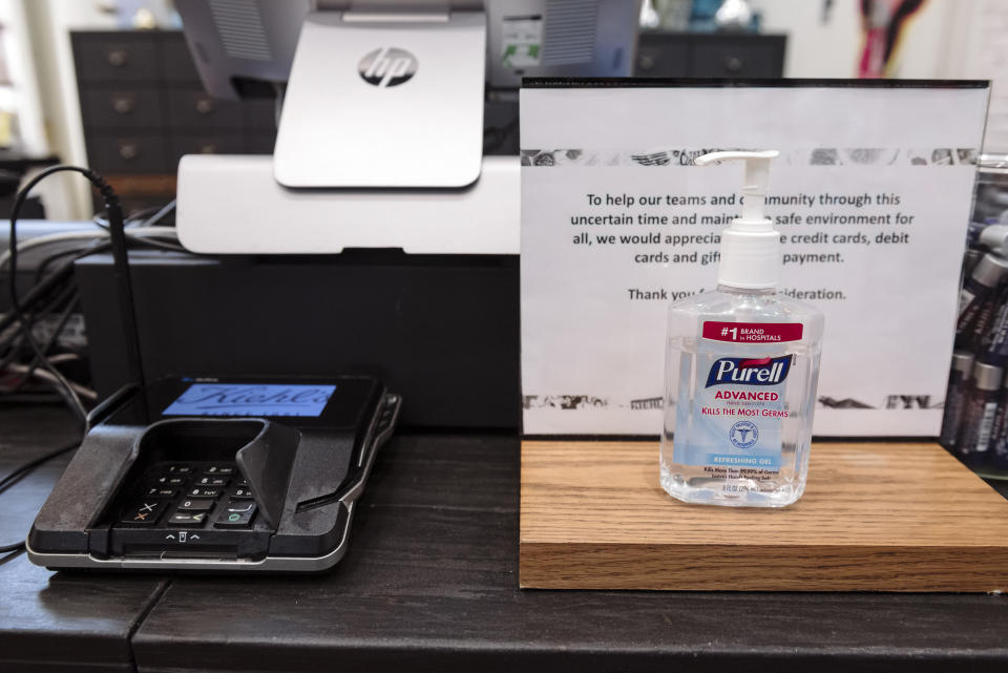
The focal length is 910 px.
<question>The product bottle on shelf located at column 742, row 372 — how long is it?</question>
<answer>around 7.0 inches</answer>
<question>The pump nozzle located at column 749, row 228 — how long is it?</question>
<answer>around 2.6 inches</answer>
<question>how wide would u say the printed paper sign is</question>
<answer>around 9.9 inches</answer>
<question>Planning a pinch grasp on the monitor stand: how wide is it?</question>
<answer>around 5.7 inches</answer>
<question>How wide do my fingers need to spread to hold the product bottle on shelf located at column 742, row 372?</question>
<answer>around 3.0 inches</answer>
